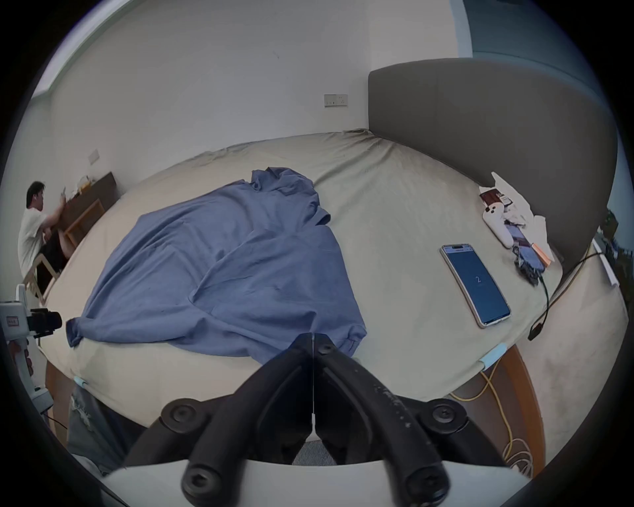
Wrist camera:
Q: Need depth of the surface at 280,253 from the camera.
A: 26.4 cm.
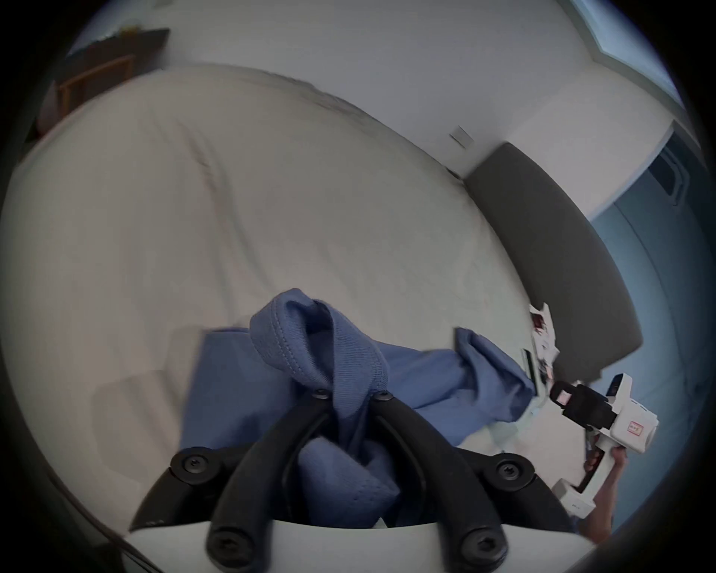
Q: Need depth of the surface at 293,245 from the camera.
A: 22.7 cm.
